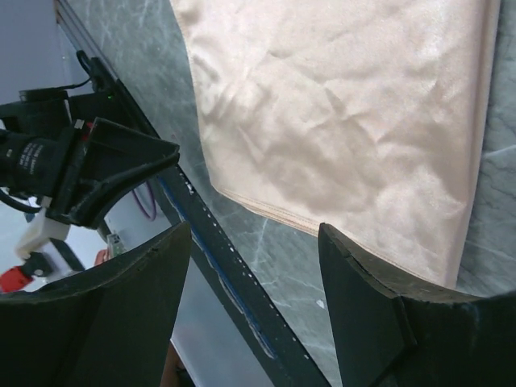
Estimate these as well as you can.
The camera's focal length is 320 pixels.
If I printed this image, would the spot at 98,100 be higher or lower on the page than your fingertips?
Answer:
Higher.
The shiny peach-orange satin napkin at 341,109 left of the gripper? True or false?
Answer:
false
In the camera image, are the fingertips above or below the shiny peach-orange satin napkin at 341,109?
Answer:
Below.
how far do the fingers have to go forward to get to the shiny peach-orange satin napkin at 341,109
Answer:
Approximately 0.087 meters.
